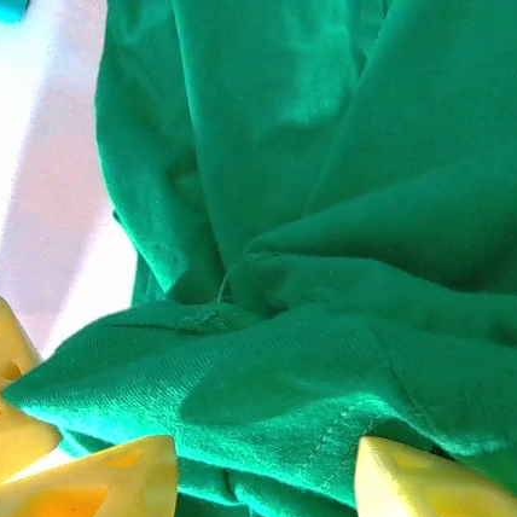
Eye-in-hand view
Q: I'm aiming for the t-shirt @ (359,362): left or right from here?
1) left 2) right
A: 2
